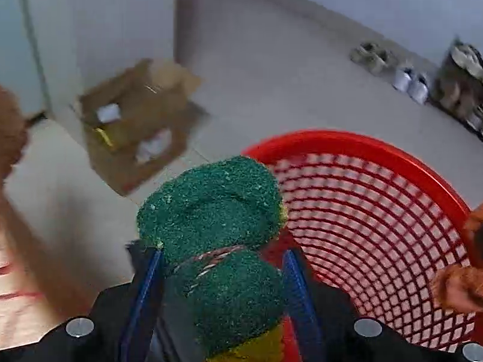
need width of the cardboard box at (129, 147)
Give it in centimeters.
36.8cm
